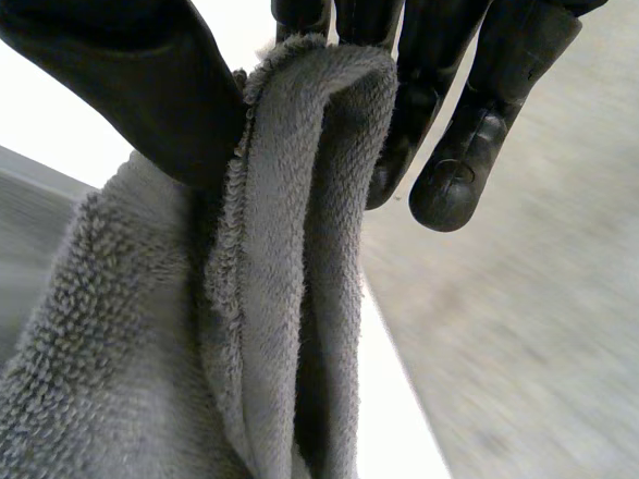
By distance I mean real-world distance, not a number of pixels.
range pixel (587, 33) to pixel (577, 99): 9 cm.
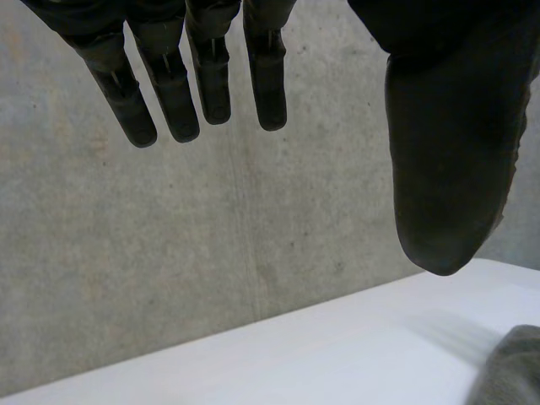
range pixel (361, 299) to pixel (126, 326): 50 cm.
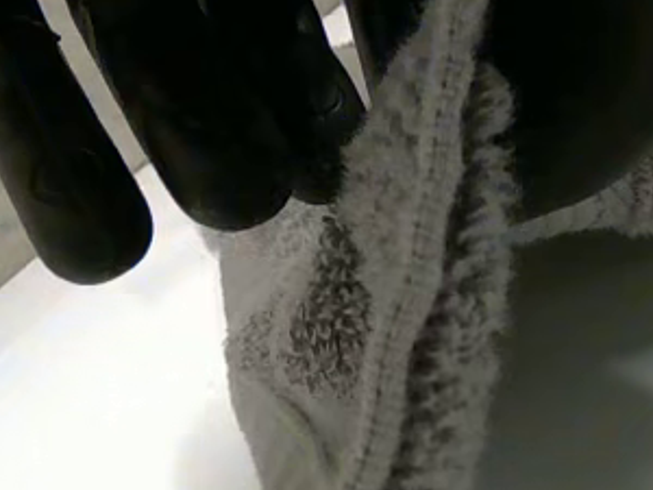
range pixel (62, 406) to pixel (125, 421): 6 cm.
